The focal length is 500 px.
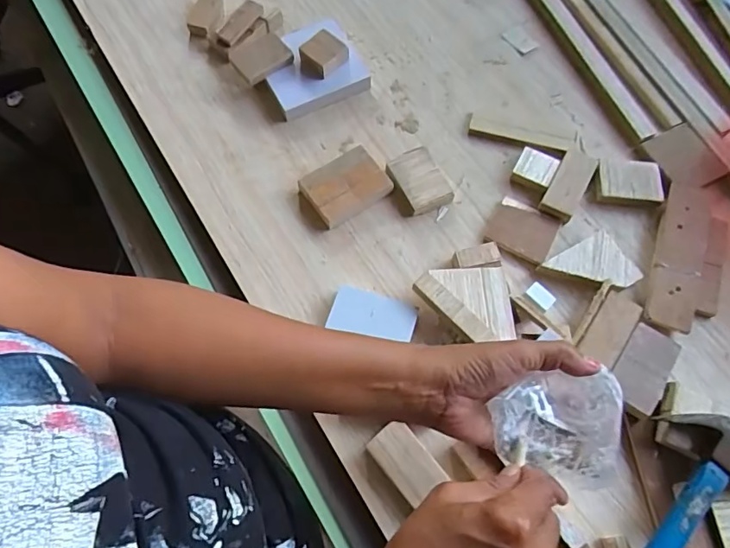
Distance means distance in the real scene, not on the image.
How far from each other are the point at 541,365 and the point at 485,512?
4.24 inches

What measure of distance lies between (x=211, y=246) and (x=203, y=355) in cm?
25.6

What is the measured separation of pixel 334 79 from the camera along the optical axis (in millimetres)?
571

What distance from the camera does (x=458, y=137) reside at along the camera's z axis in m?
0.568

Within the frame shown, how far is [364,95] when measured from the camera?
0.586 m

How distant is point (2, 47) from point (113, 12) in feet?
3.908

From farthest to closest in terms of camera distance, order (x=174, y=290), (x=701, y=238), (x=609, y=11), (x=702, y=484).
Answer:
(x=609, y=11) → (x=701, y=238) → (x=702, y=484) → (x=174, y=290)

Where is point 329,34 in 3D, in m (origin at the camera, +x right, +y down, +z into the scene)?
(-0.040, -0.270, 0.564)

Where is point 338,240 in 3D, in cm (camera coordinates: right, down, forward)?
(-2.8, -3.5, 52.1)

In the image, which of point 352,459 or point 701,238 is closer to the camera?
point 352,459

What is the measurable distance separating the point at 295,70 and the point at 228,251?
231 millimetres

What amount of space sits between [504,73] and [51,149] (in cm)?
120.8

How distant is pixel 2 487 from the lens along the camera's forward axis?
146mm

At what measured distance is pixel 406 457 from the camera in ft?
1.388

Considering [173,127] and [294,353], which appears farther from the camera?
[173,127]

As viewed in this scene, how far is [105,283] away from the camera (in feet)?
0.960

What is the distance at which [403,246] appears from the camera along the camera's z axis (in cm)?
52.1

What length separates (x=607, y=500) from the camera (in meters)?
0.429

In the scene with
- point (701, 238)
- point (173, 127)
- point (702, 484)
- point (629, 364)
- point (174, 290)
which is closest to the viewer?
point (174, 290)

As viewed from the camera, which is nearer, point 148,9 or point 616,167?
point 616,167

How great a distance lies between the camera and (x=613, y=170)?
0.538m

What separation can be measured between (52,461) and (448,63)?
22.59 inches

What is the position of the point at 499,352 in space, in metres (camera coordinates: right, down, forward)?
(0.086, 0.050, 0.321)
